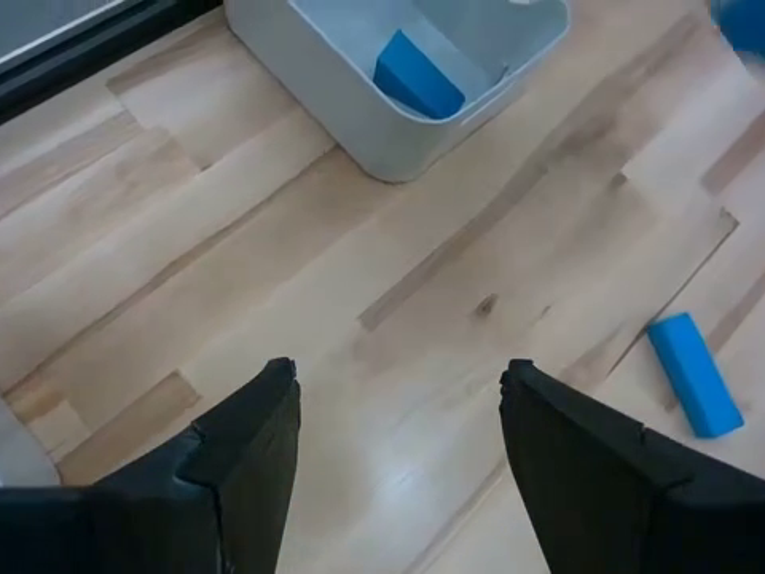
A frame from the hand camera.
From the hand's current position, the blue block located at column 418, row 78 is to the right.
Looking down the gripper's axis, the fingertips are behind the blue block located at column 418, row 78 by 10.7 inches.
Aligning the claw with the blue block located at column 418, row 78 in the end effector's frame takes 1.2 inches to the right and 2.8 inches up.
